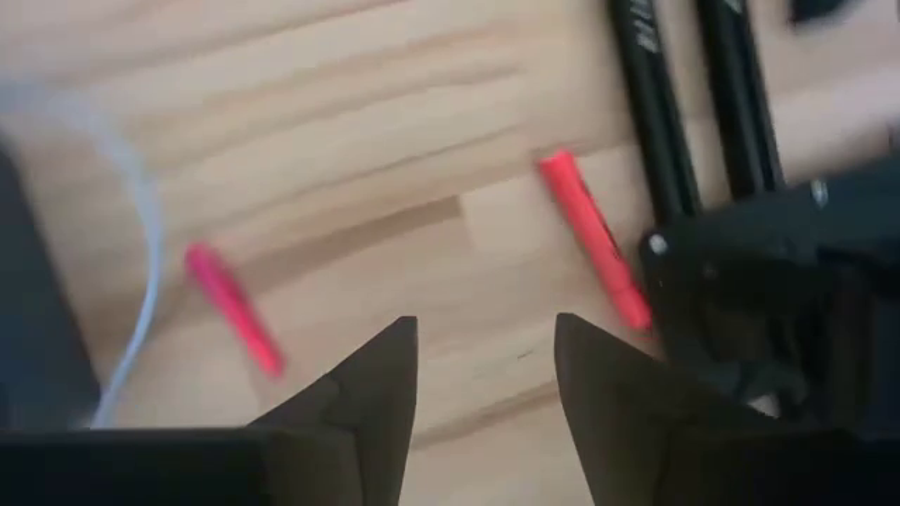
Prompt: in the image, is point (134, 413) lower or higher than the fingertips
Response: lower

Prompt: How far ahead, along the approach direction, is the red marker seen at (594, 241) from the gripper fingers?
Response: 166 mm

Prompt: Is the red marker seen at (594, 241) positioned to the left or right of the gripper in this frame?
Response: right

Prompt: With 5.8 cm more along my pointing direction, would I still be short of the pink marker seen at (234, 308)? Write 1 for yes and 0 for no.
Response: 1

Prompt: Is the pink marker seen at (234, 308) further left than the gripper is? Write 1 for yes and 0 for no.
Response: 1

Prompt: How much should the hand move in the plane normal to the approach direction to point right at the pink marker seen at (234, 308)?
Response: left: 133 mm, down: 65 mm

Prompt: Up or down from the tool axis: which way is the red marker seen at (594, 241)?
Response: down

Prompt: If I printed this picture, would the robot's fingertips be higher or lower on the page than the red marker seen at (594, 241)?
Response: lower

